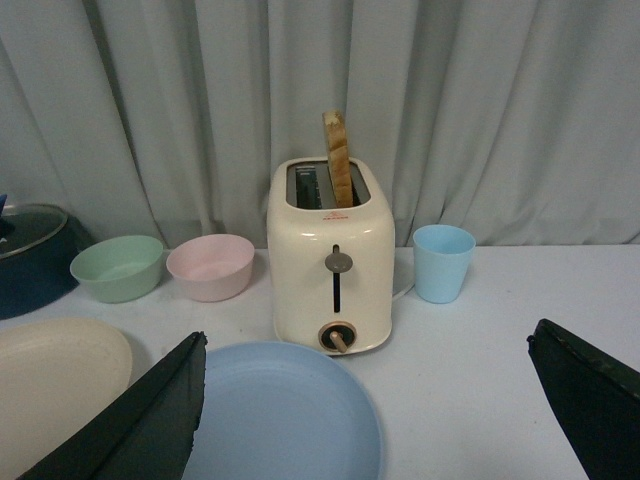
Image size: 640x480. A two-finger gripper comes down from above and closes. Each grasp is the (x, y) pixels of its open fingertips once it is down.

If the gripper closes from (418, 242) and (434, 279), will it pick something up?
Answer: No

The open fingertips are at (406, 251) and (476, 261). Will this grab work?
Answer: Yes

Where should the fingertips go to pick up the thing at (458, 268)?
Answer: [[406, 251], [477, 262]]

